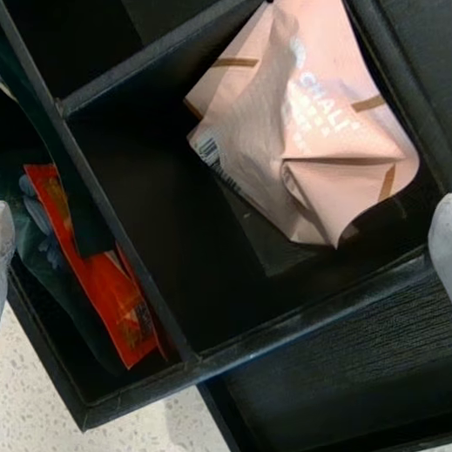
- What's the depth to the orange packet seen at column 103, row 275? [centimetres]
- 16.1 cm.
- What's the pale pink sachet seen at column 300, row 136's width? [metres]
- 0.059 m.
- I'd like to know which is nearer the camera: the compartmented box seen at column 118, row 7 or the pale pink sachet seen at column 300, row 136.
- The pale pink sachet.
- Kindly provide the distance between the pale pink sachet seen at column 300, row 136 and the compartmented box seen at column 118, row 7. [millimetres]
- 100 mm.
